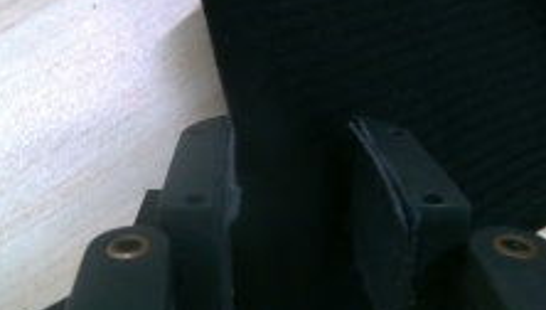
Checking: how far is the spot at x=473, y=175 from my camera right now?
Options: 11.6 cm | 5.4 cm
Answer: 11.6 cm
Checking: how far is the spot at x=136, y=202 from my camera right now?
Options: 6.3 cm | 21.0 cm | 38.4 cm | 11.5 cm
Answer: 11.5 cm
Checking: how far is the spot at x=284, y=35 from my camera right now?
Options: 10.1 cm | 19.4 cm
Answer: 10.1 cm
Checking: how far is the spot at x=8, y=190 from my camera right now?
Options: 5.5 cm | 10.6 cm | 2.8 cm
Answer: 10.6 cm
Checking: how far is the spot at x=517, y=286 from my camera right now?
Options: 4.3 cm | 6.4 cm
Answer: 6.4 cm
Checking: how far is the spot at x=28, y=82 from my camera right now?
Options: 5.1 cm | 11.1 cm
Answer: 11.1 cm
